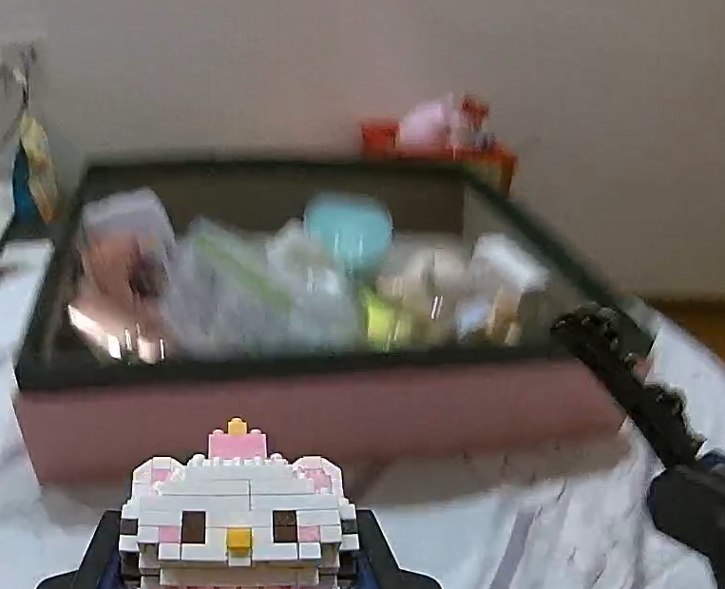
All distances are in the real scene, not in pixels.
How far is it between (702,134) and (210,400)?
2050mm

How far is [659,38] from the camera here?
58.85 inches

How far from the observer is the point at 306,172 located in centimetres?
40.4

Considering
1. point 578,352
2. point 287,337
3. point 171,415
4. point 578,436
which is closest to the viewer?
point 578,352

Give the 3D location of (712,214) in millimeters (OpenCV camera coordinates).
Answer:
(1325, -337, 1901)

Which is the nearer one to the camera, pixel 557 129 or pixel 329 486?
pixel 329 486

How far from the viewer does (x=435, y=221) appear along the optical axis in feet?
1.434

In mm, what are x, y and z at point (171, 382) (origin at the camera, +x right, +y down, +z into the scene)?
(-64, 29, 189)

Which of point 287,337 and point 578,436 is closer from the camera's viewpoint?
point 287,337

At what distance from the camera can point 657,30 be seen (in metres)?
1.481

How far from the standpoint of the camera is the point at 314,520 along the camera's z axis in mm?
98

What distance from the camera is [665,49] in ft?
4.985

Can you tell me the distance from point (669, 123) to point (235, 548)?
196.8 cm

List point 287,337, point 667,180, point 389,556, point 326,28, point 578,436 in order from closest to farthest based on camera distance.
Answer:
point 389,556, point 287,337, point 578,436, point 326,28, point 667,180

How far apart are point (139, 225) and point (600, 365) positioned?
229 millimetres

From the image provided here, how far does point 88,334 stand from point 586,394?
0.721ft

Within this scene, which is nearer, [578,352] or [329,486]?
[329,486]

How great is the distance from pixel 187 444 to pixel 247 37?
47.07 inches

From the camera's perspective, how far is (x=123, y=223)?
0.924 feet

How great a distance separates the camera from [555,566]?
0.201 metres

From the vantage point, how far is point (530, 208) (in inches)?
65.23

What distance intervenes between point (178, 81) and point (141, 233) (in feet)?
3.511

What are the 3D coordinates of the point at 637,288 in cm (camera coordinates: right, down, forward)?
(100.0, -5.1, 195.8)
